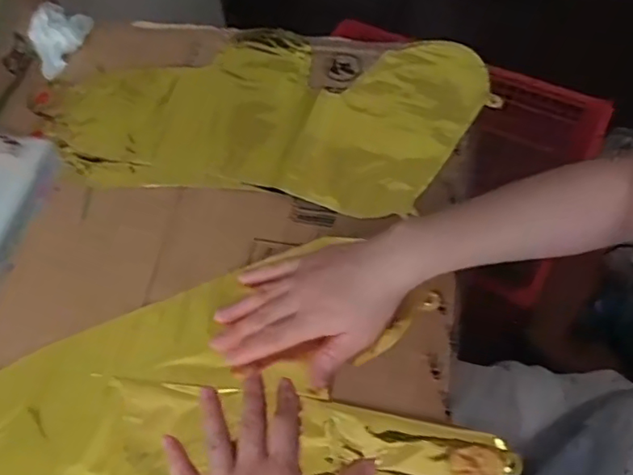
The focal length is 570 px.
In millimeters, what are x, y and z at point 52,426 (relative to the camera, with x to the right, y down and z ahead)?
(-192, 138, 413)

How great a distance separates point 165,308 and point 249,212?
4.32 inches

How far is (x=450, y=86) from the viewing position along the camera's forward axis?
0.565m

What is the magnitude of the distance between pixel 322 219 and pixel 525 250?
6.54 inches

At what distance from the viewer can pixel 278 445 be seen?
1.264ft

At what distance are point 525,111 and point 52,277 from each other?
76.7cm

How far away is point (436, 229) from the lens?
1.404 ft

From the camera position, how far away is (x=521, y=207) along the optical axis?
42.8 centimetres

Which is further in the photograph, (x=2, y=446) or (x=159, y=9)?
(x=159, y=9)

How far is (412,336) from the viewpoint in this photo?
0.442 meters

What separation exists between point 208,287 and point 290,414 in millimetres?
124

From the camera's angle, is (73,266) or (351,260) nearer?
(351,260)

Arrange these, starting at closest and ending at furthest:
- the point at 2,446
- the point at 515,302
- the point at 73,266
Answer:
the point at 2,446
the point at 73,266
the point at 515,302

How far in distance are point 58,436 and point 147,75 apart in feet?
1.185

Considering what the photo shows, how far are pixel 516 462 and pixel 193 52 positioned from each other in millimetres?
487

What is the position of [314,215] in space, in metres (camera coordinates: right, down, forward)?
(-0.002, -0.019, 0.491)

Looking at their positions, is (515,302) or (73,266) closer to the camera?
(73,266)

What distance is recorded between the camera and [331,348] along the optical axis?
0.416 metres

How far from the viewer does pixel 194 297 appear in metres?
0.459

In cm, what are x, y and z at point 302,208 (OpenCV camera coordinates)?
(-1.2, -2.6, 49.5)

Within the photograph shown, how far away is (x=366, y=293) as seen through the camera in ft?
1.382

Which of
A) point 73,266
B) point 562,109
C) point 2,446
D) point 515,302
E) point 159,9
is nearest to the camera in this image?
point 2,446

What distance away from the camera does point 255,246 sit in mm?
483
